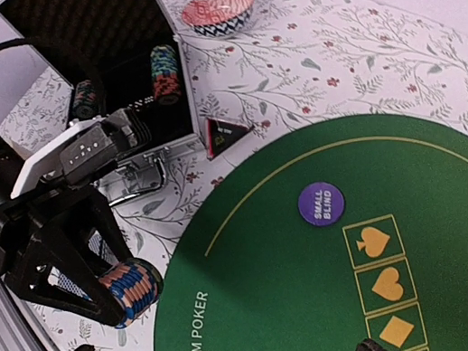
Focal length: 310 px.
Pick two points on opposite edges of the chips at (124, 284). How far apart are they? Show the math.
Actual size ~ 3.8 cm
Opposite edges: (111, 267), (146, 310)
Size in pixels = sqrt((146 - 111)**2 + (310 - 267)**2) = 55 px
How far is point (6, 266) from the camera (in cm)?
16.2
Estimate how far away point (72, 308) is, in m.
0.186
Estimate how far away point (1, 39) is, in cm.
50.9
